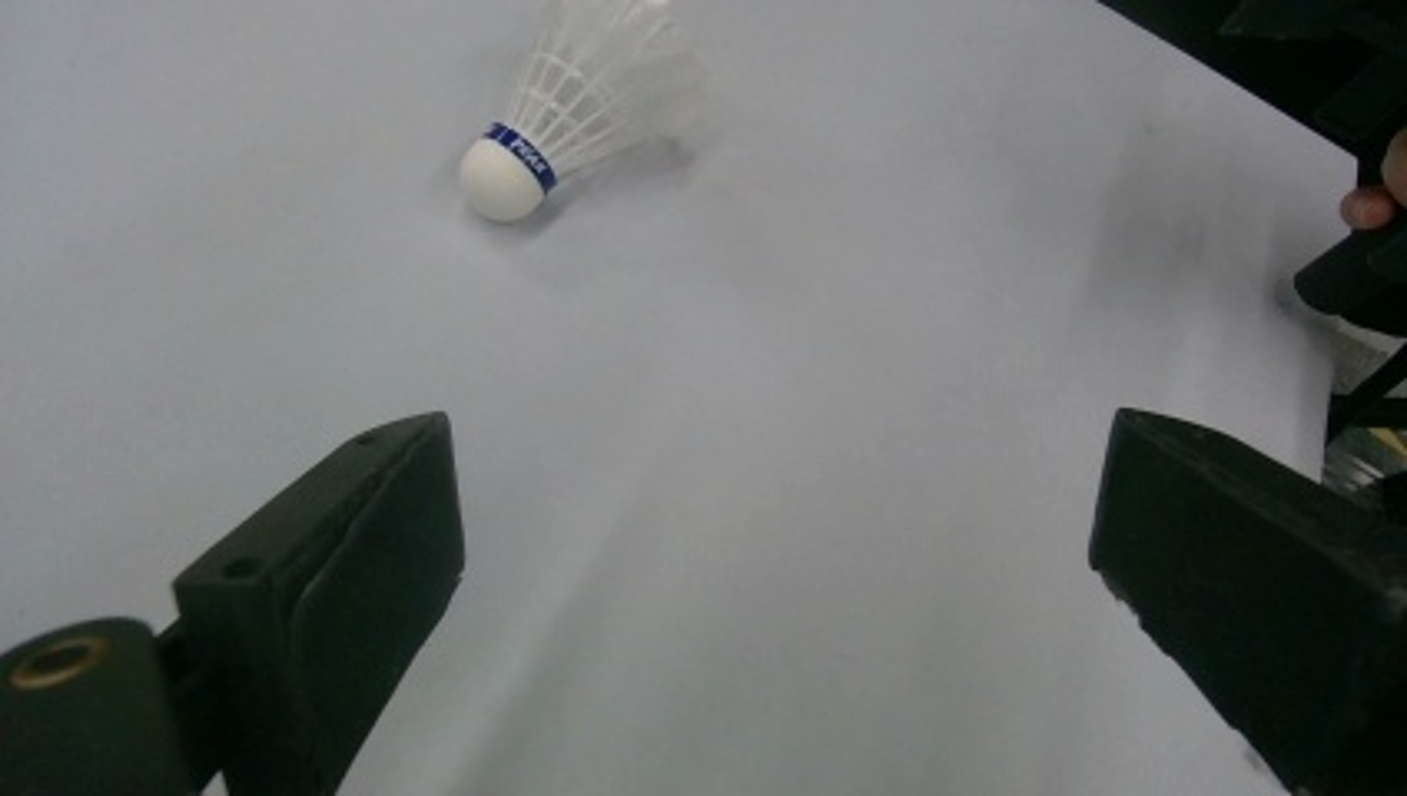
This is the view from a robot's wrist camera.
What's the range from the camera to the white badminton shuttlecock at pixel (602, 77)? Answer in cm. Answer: The white badminton shuttlecock at pixel (602, 77) sits about 21.8 cm away.
